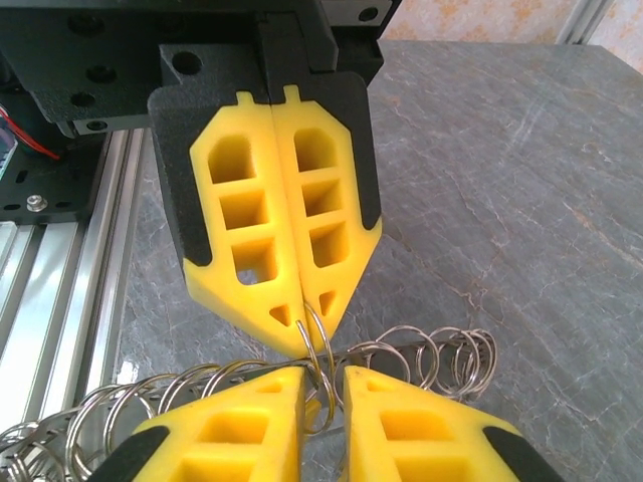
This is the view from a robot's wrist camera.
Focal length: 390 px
In camera coordinates, the spot at pixel column 36, row 336 has a depth of 0.241 metres.
Between the spot at pixel column 145, row 102 and the spot at pixel column 352, row 374, the lens is nearest to the spot at pixel column 352, row 374.
The camera is separated from the spot at pixel column 309, row 312 by 0.100 metres.
